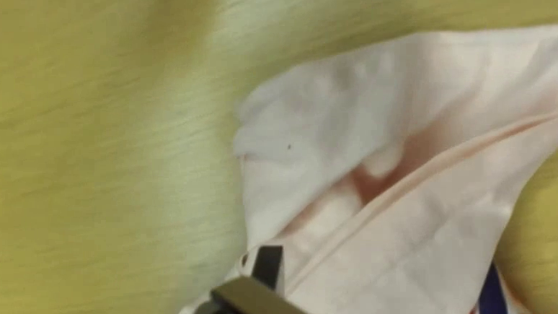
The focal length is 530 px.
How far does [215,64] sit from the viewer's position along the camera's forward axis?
268 millimetres

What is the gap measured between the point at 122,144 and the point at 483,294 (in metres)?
0.201

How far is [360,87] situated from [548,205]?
9.2 centimetres

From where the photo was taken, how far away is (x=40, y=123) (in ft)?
1.058

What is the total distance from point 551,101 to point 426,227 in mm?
70

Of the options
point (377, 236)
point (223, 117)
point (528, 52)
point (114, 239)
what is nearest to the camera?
point (528, 52)

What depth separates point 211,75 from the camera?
0.270 metres

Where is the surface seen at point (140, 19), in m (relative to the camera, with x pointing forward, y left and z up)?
(0.284, 0.070, 0.070)

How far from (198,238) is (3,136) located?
144 mm

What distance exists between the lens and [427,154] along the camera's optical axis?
0.221 metres

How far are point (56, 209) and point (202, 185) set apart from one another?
4.08 inches

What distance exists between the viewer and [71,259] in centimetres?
32.4

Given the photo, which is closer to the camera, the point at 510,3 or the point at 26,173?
the point at 510,3

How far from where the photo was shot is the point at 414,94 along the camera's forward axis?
21.8 cm

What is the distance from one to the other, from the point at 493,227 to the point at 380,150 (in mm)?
57

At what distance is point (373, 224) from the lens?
8.89 inches

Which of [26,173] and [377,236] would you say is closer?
[377,236]

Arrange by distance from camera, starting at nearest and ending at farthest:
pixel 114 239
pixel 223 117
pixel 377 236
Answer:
pixel 377 236, pixel 223 117, pixel 114 239

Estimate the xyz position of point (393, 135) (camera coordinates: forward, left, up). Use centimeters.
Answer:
(22.3, -4.9, 0.9)

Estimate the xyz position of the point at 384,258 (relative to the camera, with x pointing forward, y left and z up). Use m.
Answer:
(0.225, -0.046, -0.044)

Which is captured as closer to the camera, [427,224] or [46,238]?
[427,224]

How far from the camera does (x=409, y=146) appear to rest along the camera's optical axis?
22.3 centimetres

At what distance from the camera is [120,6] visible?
0.948 ft
